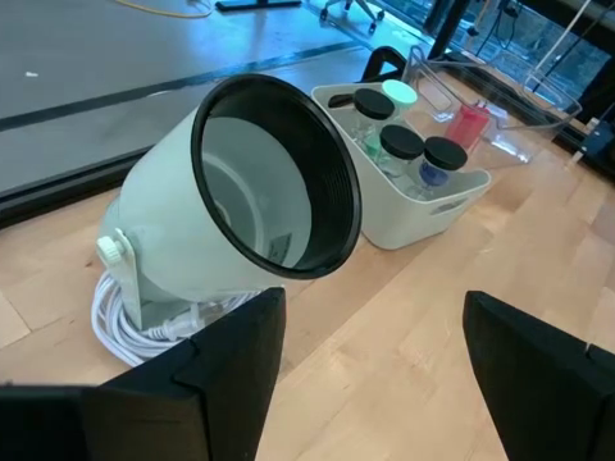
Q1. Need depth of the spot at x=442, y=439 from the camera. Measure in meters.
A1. 0.31 m.

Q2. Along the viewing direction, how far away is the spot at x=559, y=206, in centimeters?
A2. 59 cm.

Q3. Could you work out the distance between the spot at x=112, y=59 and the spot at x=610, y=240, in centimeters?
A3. 214 cm.

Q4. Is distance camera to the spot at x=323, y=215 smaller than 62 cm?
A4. Yep.

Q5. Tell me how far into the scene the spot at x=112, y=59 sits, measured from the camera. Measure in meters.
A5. 2.01 m.

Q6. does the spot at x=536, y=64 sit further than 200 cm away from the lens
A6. Nope.

